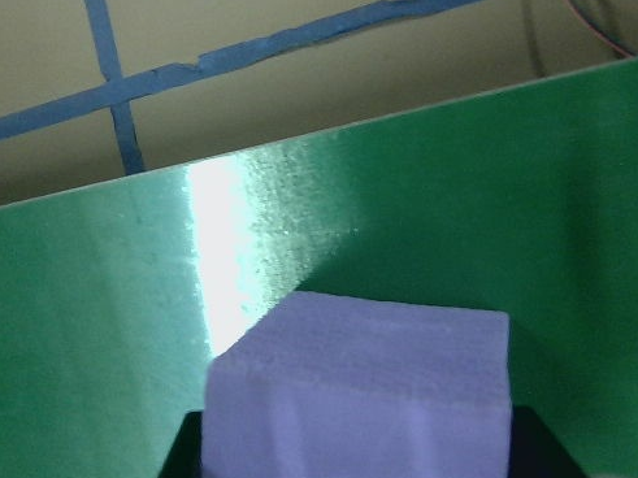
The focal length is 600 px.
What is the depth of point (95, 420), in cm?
20.0
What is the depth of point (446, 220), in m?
0.156
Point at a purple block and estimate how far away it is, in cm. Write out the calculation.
Pixel: (357, 412)
Edges: (205, 410), (510, 410)
Size in pixels = 510 - 205 = 305 px
True size ≈ 6.1 cm
Distance from the camera = focal length × true size / size in pixels = 600 × 6.1 / 305 = 12.0 cm
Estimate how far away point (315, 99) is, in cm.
23.3
